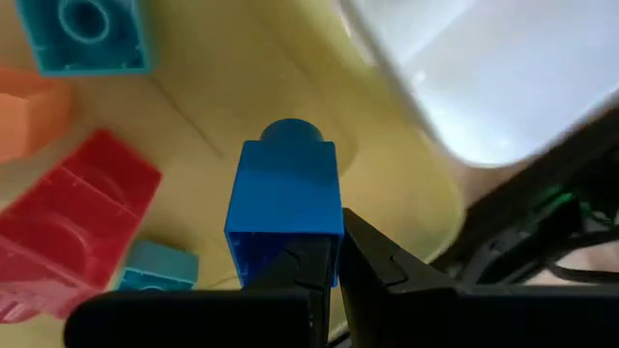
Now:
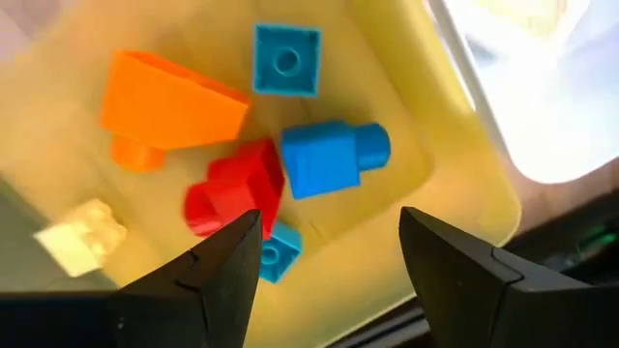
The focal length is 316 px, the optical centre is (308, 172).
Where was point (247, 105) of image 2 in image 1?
[26, 98]
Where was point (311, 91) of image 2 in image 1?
[140, 65]
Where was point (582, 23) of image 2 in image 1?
out of view
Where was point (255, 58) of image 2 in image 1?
[21, 19]
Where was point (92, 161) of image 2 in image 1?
out of view
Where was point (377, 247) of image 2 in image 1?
hidden
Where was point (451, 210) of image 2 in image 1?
[386, 194]
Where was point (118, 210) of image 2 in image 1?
out of view
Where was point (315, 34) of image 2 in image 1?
out of view
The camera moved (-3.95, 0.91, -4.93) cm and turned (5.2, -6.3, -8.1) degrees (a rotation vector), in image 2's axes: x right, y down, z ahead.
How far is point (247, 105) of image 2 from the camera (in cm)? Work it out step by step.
In image 1: (26, 98)
Lens distortion: small
Corrected for the turn = (26, 98) rotated by (-5.2, 6.3, 8.1) degrees = (97, 100)
Parallax in x = 97 − 247 = -150 px
Pixels from centre = 97 − 308 = -211 px
Depth = (focal length × move right − pixels from centre × move ahead) ÷ parallax = (316 × (-3.95) − (-211) × (-4.93)) ÷ (-150) = (-1248.2 − 1040.23) ÷ (-150) = -2288.43 ÷ (-150) = 15.3 cm
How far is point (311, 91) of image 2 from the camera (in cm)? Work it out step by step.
In image 1: (140, 65)
Lens distortion: small
Corrected for the turn = (140, 65) rotated by (-5.2, 6.3, 8.1) degrees = (199, 82)
Parallax in x = 199 − 311 = -112 px
Pixels from centre = 199 − 308 = -109 px
Depth = (focal length × move right − pixels from centre × move ahead) ÷ parallax = (316 × (-3.95) − (-109) × (-4.93)) ÷ (-112) = (-1248.2 − 537.37) ÷ (-112) = -1785.57 ÷ (-112) = 15.9 cm
